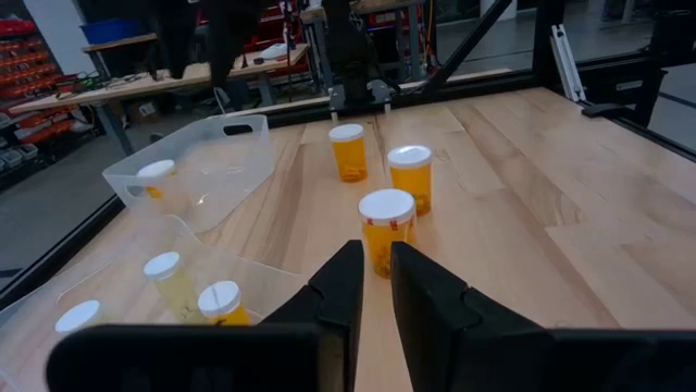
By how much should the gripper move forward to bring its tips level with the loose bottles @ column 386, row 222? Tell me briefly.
Roughly 0.156 metres.

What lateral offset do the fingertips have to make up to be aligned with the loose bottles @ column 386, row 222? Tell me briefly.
About 0.017 metres to the right.

